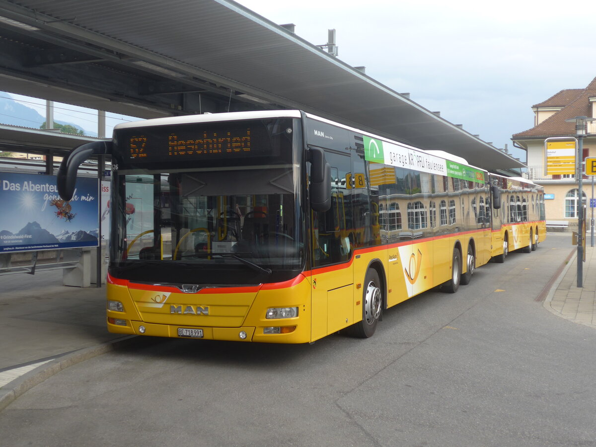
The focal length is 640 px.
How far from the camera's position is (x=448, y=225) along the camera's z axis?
13234 mm

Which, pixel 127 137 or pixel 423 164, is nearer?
pixel 127 137

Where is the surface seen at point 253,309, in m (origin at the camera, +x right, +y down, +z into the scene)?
(-0.48, 0.92, 6.93)

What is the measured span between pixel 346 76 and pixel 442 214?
3.31m

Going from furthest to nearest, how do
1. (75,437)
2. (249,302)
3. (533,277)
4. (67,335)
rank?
(533,277), (67,335), (249,302), (75,437)

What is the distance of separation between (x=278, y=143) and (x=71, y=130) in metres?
15.4

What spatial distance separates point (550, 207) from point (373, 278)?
5456cm

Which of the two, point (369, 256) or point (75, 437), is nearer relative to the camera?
point (75, 437)

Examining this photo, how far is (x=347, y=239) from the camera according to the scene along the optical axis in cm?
806

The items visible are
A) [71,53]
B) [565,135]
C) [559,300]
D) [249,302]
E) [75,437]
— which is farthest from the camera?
[565,135]

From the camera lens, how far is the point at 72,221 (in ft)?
43.6

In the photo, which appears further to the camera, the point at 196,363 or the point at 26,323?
the point at 26,323

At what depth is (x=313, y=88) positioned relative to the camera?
12.8 meters

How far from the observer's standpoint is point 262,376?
268 inches

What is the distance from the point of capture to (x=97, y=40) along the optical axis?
28.6 ft

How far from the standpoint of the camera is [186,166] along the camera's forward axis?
23.9ft

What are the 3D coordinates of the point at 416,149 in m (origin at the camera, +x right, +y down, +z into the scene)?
(2.11, -1.31, 11.48)

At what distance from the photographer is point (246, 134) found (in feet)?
23.3

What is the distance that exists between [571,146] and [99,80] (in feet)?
46.2

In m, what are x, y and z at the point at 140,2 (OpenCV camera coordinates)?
(-1.97, -2.76, 8.05)

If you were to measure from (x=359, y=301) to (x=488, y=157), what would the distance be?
21674 mm

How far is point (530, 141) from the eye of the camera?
6188cm

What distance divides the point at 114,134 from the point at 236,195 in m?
1.80
